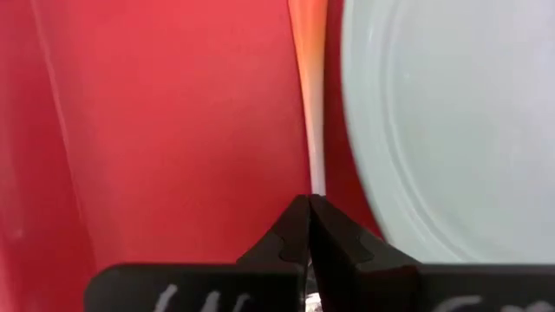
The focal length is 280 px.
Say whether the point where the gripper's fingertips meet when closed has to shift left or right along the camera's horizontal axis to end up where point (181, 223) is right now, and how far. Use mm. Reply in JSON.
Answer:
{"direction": "left", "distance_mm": 52}

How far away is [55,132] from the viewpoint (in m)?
0.11

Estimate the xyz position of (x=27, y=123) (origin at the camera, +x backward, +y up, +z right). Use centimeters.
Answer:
(-9.9, 1.2, -8.9)

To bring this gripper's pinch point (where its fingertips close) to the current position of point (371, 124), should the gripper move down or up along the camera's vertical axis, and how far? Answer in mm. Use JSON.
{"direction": "up", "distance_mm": 33}

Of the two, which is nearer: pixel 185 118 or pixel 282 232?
pixel 282 232

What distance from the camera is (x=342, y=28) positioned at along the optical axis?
11.7cm

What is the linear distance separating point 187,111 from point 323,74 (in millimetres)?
61

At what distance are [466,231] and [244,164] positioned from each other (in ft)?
0.36

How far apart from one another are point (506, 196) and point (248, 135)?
129 mm

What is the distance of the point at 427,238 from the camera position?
12.8 cm

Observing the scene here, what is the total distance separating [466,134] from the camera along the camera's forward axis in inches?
5.18

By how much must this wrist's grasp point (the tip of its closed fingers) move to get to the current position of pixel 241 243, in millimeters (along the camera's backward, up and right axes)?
(-12, -19, -27)

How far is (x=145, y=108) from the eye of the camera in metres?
0.12

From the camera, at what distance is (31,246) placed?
0.310 ft

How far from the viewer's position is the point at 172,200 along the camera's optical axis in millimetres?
118

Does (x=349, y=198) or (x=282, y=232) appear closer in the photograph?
(x=282, y=232)

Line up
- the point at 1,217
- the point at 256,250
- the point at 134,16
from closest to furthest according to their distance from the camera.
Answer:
the point at 256,250 → the point at 1,217 → the point at 134,16

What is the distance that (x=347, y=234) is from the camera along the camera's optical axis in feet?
0.23

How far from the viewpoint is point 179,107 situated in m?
0.12

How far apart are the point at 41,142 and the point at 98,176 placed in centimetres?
2.2

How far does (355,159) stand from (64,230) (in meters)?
0.12

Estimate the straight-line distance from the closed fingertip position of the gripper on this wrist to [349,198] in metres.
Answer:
0.03

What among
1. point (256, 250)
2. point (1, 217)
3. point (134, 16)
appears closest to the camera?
point (256, 250)

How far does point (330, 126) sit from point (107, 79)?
95 millimetres

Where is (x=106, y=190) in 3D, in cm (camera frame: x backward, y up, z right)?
(-11.4, -1.3, -7.0)

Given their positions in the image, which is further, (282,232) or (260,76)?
(260,76)

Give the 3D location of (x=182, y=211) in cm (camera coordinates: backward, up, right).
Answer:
(-11.9, -2.3, -4.1)
